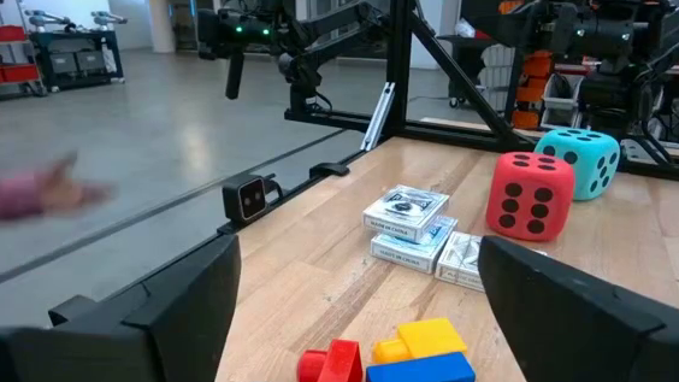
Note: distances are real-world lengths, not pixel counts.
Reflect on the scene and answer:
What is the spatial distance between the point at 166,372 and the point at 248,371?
0.231 metres

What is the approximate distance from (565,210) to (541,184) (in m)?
0.039

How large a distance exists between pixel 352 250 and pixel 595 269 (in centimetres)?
24.1

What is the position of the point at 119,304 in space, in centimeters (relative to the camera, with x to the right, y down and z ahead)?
(-3.8, 2.0, 6.6)

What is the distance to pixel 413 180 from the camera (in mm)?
596

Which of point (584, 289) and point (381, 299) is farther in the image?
point (381, 299)

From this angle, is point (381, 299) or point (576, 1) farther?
point (576, 1)

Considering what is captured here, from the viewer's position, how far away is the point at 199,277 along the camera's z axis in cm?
7.9

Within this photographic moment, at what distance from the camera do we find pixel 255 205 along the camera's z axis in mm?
469

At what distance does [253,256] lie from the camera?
40.4cm

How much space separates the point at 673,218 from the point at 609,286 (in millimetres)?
550

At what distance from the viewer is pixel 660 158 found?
2.055ft

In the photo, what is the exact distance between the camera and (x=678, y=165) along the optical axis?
2.025 ft

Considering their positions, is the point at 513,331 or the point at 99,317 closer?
the point at 99,317

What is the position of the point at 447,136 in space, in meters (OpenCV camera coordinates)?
(0.208, -0.105, 0.761)

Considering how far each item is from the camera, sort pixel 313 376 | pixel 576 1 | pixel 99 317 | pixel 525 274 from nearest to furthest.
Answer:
pixel 99 317 < pixel 525 274 < pixel 313 376 < pixel 576 1

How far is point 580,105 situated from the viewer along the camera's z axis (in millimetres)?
637

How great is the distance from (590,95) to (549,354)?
0.656 meters

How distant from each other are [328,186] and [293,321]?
27.6cm

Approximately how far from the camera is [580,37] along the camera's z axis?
52.2 centimetres

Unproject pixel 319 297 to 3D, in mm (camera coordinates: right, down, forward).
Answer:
(-18, 94, 347)

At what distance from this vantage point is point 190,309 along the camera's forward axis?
7.5cm

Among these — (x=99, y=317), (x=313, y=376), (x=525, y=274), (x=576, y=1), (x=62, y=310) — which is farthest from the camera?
(x=576, y=1)
